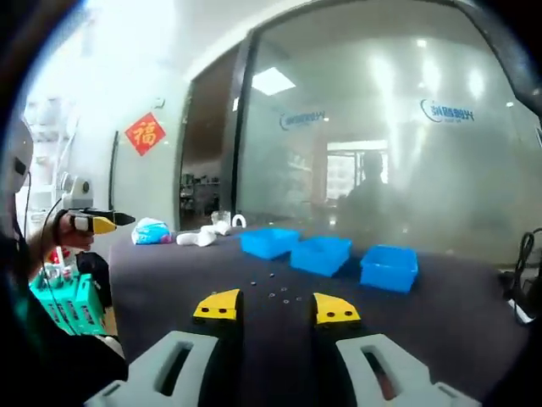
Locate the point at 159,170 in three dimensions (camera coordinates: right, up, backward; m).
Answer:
(-1.160, 0.373, -1.408)

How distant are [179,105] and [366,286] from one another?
2.074 m

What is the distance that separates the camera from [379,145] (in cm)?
54.4

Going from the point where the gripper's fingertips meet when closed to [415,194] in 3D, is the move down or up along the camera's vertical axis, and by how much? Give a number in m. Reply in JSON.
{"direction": "up", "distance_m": 0.104}

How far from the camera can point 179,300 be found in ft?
0.746

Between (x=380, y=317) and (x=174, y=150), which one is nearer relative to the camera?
(x=380, y=317)

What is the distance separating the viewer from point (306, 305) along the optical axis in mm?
252

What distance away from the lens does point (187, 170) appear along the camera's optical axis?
5.077ft

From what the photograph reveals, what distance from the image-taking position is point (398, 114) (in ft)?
1.580

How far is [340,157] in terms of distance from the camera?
642 millimetres

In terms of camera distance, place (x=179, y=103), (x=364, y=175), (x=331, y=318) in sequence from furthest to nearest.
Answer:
(x=179, y=103) → (x=364, y=175) → (x=331, y=318)

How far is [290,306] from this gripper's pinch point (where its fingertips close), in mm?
155

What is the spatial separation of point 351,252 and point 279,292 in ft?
1.053

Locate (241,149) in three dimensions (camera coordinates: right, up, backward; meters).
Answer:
(-0.225, 0.343, -0.983)

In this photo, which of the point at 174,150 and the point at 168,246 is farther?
the point at 174,150

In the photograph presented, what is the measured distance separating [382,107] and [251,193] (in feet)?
2.455

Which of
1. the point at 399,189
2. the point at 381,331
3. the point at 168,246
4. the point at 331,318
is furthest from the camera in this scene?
the point at 399,189

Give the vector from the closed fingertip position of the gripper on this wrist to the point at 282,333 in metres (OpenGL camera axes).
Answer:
(-0.009, -0.101, -0.059)

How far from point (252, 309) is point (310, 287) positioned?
0.411 ft

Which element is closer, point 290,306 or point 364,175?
point 290,306

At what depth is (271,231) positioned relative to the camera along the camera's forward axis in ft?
2.064

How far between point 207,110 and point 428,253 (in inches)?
69.59

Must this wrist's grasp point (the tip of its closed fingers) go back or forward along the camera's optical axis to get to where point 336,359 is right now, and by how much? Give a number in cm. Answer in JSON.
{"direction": "back", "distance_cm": 8.3}

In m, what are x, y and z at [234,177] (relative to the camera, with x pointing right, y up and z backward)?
(-0.265, 0.178, -0.990)

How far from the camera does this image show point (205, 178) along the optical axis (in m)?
1.435

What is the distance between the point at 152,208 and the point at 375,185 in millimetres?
1761

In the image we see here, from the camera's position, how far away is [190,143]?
150.1 cm
